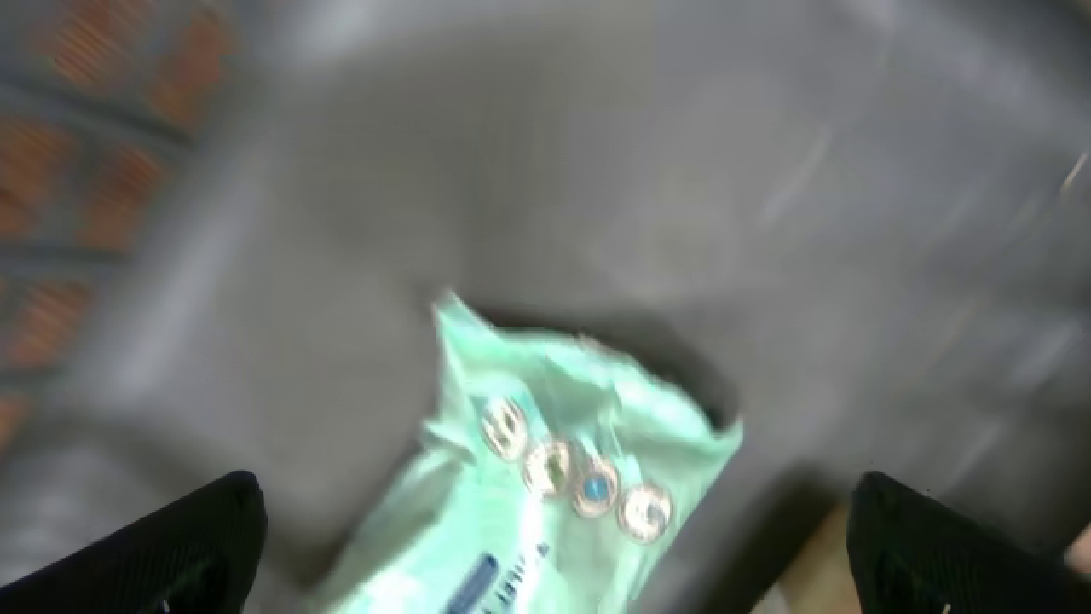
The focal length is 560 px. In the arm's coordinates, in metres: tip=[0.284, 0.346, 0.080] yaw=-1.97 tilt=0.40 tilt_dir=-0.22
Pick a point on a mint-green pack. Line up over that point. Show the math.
Mint-green pack: at (563, 495)
Where the gripper would land: (556, 439)
Offset right in the picture ≈ 0.002 m
Offset up in the picture ≈ -0.013 m
Picture right, in the arm's axes = (cos(yaw), sin(yaw)) = (cos(-1.97), sin(-1.97)) = (-0.389, -0.921)
Picture up, in the arm's axes = (-sin(yaw), cos(yaw)) = (0.921, -0.389)
Move = offset right * picture right + offset up * picture up = 0.002 * (-0.389, -0.921) + (-0.013) * (0.921, -0.389) = (-0.013, 0.003) m
Goal = tip + move = (0.284, 0.346) + (-0.013, 0.003) = (0.271, 0.349) m
Length of the move = sqrt((-0.013)^2 + 0.003^2) = 0.013 m
Lined up before moving (within 0.02 m)? 0.013 < 0.02, so yes
